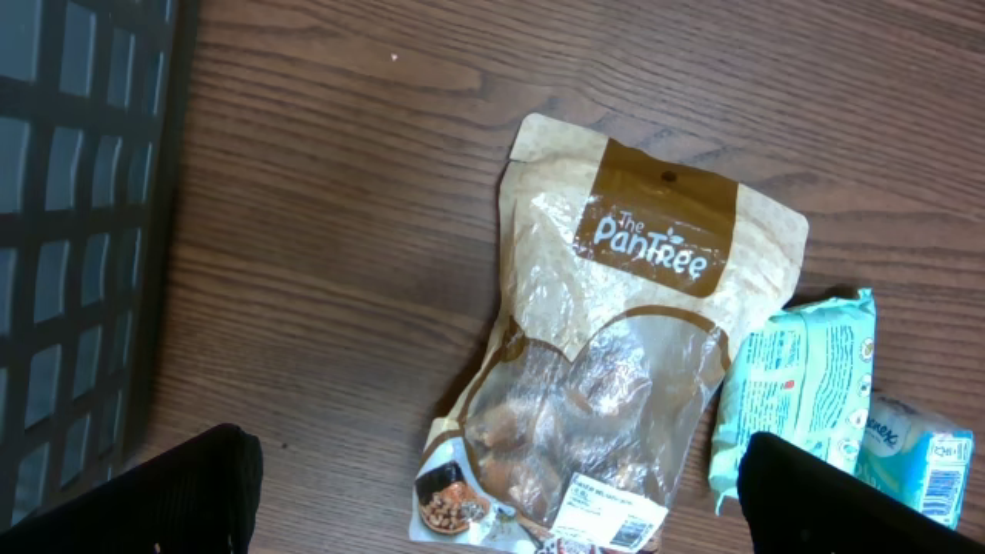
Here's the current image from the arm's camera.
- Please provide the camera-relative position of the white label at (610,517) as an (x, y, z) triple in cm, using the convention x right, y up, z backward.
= [5.8, -11.9, -24.8]
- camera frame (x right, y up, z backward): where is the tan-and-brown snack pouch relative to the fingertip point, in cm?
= [7.4, 4.5, -13.7]
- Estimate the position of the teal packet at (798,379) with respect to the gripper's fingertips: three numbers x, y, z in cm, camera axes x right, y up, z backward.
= [15.6, -1.8, -15.9]
